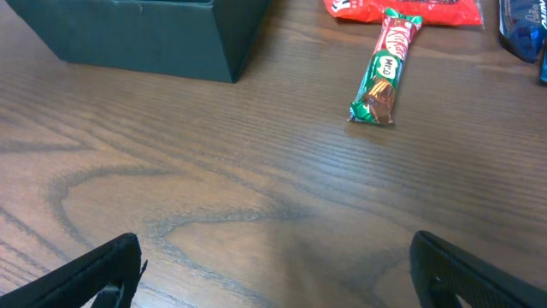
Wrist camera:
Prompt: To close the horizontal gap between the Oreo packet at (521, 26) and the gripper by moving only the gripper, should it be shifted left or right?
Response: right

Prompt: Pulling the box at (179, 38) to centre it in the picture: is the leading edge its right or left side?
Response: right

